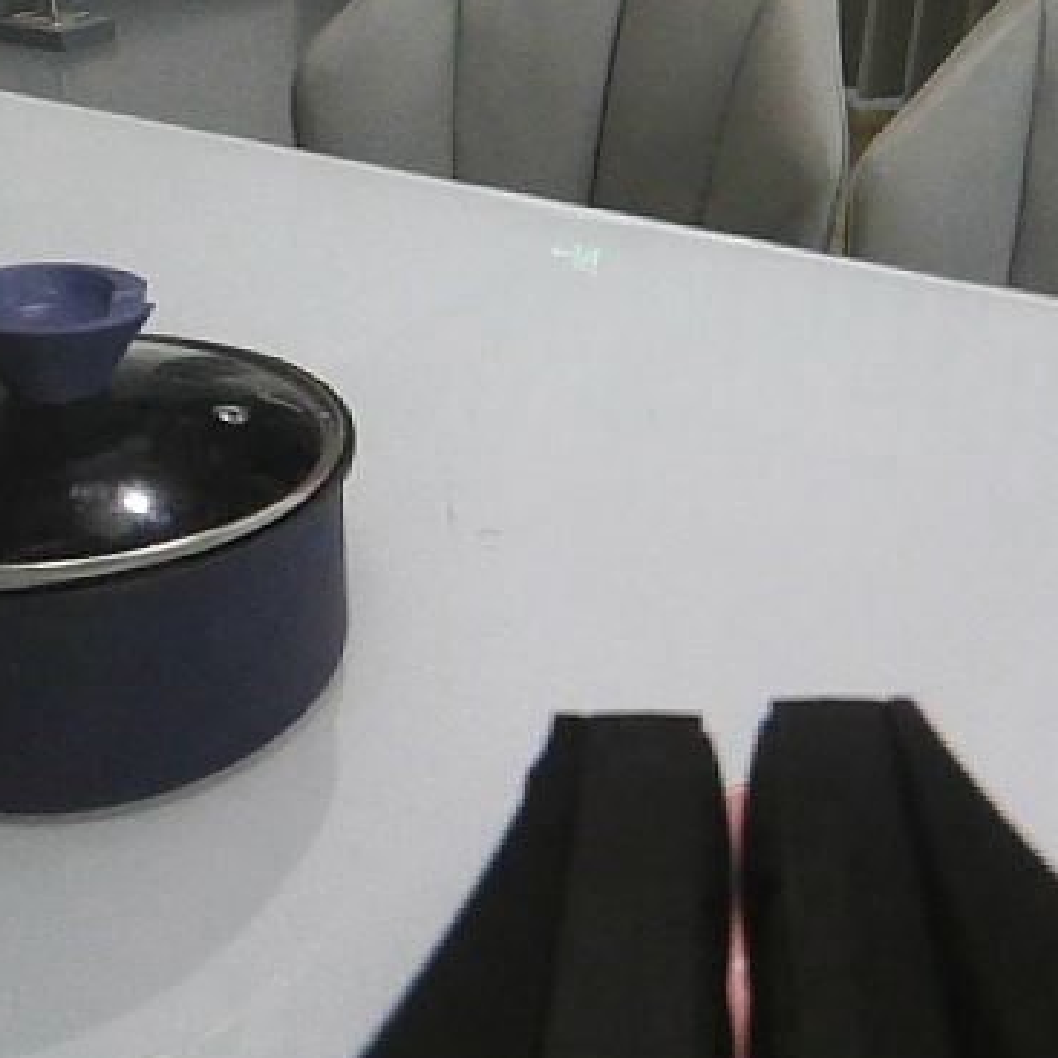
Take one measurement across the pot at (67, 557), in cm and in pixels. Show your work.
Real size ~ 16.6 cm
Edges: (70, 266), (70, 808)
Size in pixels = 808 - 266 = 542 px
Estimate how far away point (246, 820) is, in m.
0.426
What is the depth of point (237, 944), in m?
0.386
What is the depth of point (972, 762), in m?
0.470
